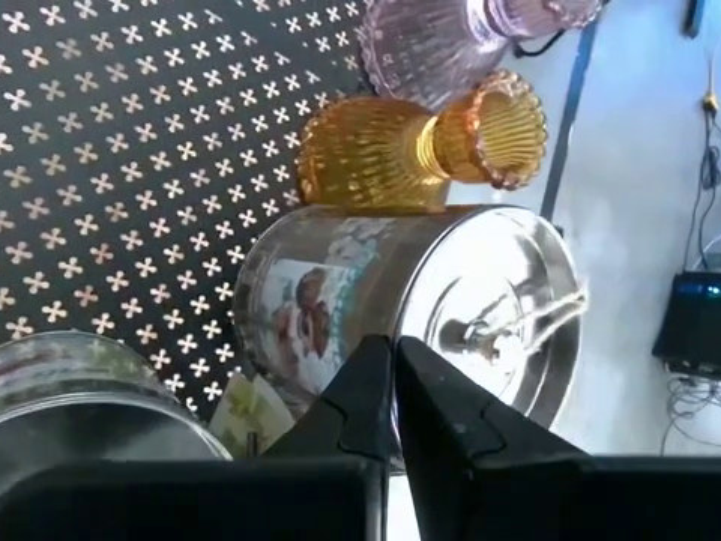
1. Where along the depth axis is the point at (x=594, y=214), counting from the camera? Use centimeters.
About 182.3 cm.
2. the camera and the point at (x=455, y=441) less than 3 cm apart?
No.
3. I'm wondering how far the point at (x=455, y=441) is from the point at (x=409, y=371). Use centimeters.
About 2.3 cm.
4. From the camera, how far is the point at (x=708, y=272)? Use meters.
About 2.041 m.
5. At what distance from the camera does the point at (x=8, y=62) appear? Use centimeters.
About 15.5 cm.
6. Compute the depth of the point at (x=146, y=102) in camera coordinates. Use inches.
About 7.1 in.
